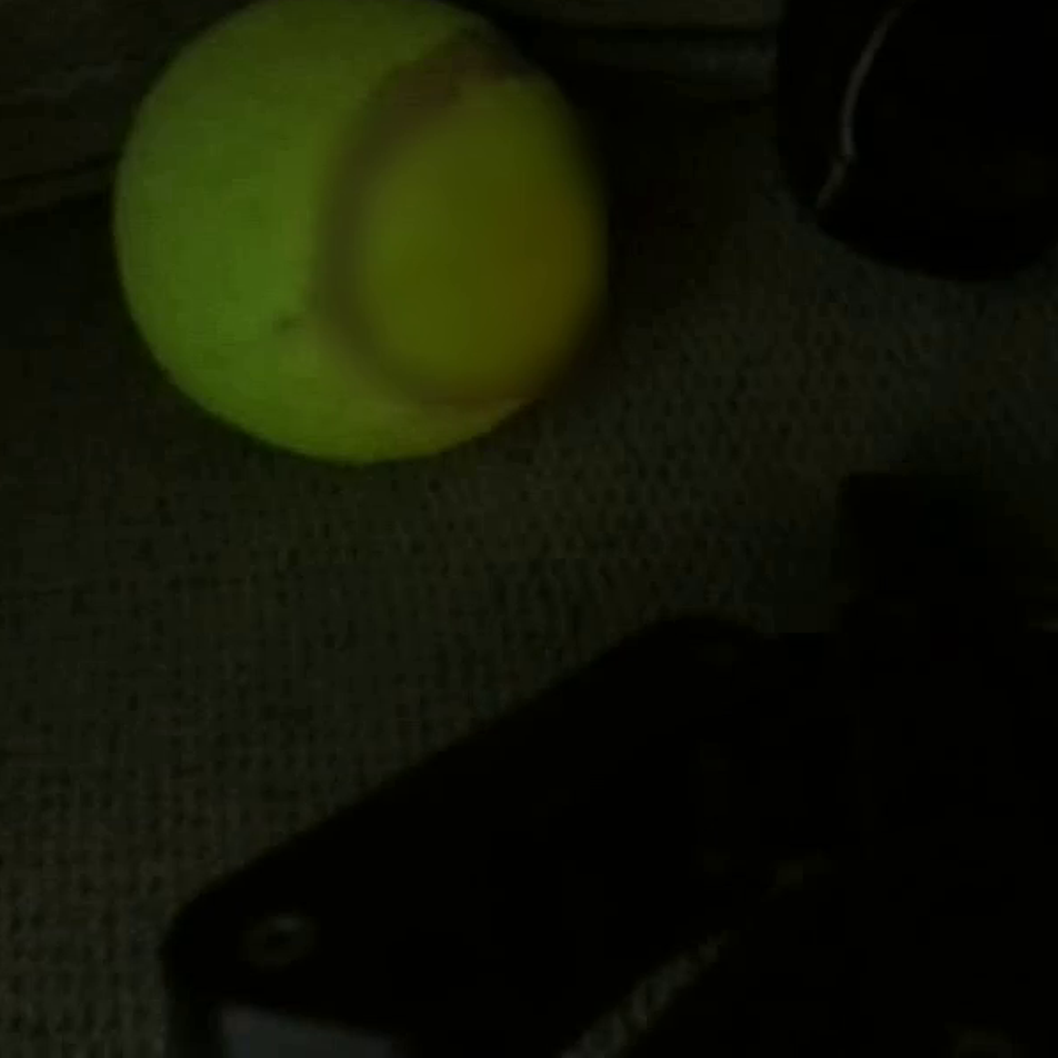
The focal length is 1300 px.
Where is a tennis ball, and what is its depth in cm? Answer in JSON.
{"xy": [358, 240], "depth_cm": 14.8}
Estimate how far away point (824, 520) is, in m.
0.158
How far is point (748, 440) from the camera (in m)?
0.166
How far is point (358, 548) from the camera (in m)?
0.169
